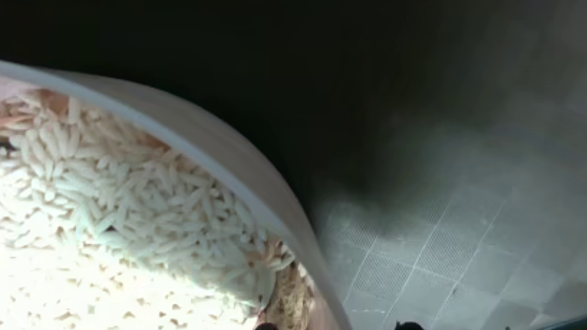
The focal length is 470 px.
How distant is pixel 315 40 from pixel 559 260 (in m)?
0.081

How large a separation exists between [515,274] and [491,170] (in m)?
0.030

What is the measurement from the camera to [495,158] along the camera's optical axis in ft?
0.342

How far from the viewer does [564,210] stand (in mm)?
107

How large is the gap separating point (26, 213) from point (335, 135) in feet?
0.230

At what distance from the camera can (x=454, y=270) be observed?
11.5 centimetres

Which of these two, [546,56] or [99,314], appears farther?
[99,314]

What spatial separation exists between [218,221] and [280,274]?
0.060 feet

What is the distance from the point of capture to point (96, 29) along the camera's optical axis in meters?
0.104

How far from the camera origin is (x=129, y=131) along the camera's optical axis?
0.098 m

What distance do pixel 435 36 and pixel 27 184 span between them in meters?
0.092

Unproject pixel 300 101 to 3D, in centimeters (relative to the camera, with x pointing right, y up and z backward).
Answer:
(0.2, 1.4, -10.5)

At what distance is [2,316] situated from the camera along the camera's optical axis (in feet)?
0.398

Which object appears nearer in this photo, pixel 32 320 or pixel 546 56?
pixel 546 56

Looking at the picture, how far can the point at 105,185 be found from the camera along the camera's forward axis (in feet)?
0.335

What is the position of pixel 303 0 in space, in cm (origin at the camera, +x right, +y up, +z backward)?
(0.2, 3.4, -9.8)

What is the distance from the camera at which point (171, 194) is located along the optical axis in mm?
102

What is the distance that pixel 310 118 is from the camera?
10.6 centimetres

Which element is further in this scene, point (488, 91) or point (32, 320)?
point (32, 320)

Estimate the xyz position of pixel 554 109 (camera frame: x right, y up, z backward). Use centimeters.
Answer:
(5.8, 1.2, -9.9)
